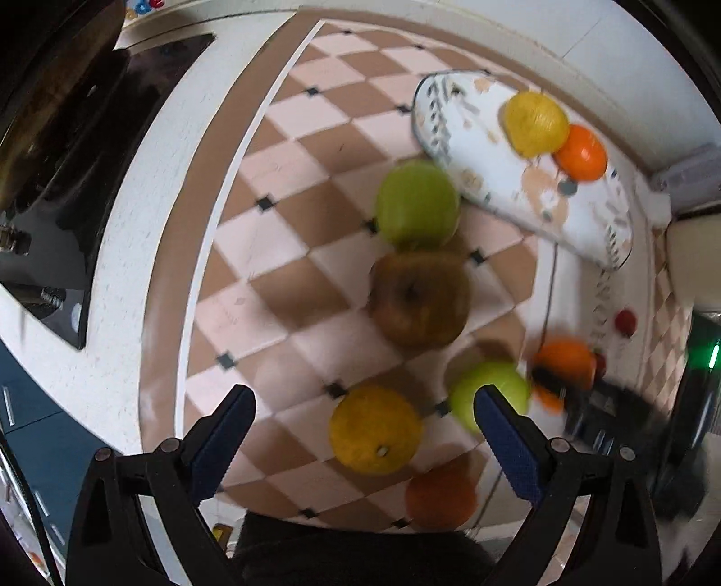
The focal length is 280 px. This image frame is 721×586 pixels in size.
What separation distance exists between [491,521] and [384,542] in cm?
11.7

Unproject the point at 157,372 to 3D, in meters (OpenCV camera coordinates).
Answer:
(-0.165, 0.053, 0.173)

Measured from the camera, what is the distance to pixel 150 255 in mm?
174

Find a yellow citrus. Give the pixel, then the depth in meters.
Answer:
(375, 429), 0.138 meters

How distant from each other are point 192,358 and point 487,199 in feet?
0.832

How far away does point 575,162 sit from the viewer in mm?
172

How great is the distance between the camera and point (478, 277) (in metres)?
0.197

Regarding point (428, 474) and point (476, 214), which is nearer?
point (428, 474)

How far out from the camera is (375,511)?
18.8cm

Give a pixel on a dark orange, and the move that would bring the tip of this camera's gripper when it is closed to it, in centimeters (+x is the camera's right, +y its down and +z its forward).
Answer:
[439,496], offset (5.2, 9.4, 2.0)

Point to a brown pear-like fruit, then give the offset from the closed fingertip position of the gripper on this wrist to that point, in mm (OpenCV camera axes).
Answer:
(421, 297), offset (28, -39, 0)

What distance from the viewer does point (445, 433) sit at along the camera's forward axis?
0.194 meters

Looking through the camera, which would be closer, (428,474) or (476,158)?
(428,474)

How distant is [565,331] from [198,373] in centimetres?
31.4

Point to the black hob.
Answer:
[67,189]

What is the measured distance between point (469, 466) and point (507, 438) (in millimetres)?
157

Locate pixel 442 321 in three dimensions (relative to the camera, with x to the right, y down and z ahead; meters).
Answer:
(0.039, 0.007, 0.133)

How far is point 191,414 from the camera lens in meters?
0.176

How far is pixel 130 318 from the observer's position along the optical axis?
0.171 meters

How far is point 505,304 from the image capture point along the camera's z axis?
19.9 cm

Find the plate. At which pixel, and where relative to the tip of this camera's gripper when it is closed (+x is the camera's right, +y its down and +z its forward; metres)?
[473,149], offset (0.093, -0.166, 0.061)

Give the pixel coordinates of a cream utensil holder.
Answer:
[693, 260]
